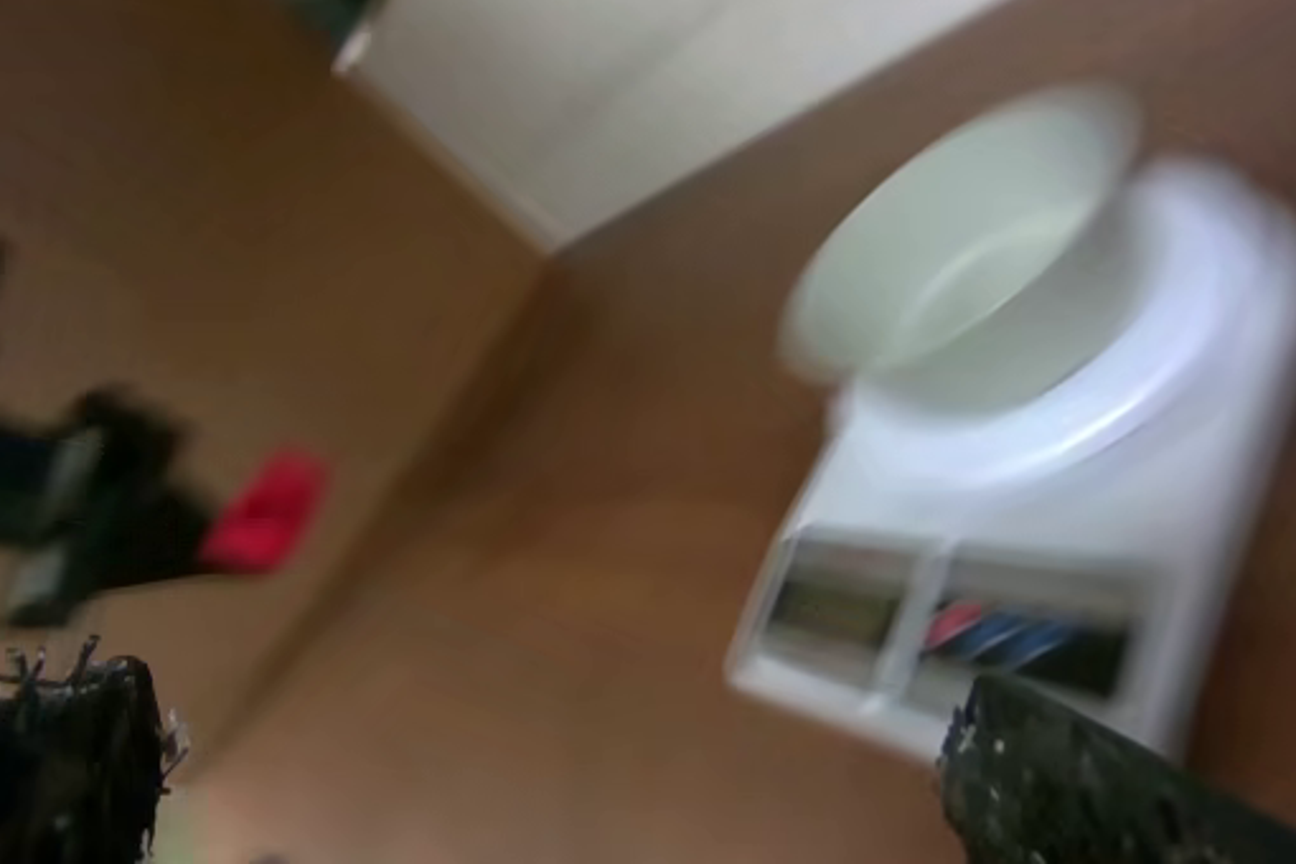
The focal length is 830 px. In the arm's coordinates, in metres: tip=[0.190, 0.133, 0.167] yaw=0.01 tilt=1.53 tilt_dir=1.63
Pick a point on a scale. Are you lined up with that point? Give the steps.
Scale: at (1058, 499)
Spot straight below the gripper: below the picture
Offset right in the picture ≈ 0.051 m
Offset up in the picture ≈ 0.139 m
Picture right, in the arm's axes = (cos(yaw), sin(yaw)) = (cos(0.01), sin(0.01)) = (1.000, 0.010)
Picture up, in the arm's axes = (-sin(yaw), cos(yaw)) = (-0.010, 1.000)
Move = offset right × picture right + offset up × picture up = 0.051 × (1.000, 0.010) + 0.139 × (-0.010, 1.000) = (0.050, 0.140) m
Goal = tip + move = (0.190, 0.133) + (0.050, 0.140) = (0.240, 0.273) m
Length of the move = √(0.050² + 0.140²) = 0.149 m
Lined up (within 0.02 m)? 0.149 ≥ 0.02, so no
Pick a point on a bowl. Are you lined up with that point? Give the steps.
Bowl: at (956, 229)
Spot straight below the gripper: below the picture
Offset right in the picture ≈ 0.092 m
Offset up in the picture ≈ 0.254 m
Picture right, in the arm's axes = (cos(yaw), sin(yaw)) = (cos(0.01), sin(0.01)) = (1.000, 0.010)
Picture up, in the arm's axes = (-sin(yaw), cos(yaw)) = (-0.010, 1.000)
Move = offset right × picture right + offset up × picture up = 0.092 × (1.000, 0.010) + 0.254 × (-0.010, 1.000) = (0.089, 0.255) m
Goal = tip + move = (0.190, 0.133) + (0.089, 0.255) = (0.279, 0.388) m
Length of the move = √(0.089² + 0.255²) = 0.270 m
Lined up (within 0.02 m)? 0.270 ≥ 0.02, so no
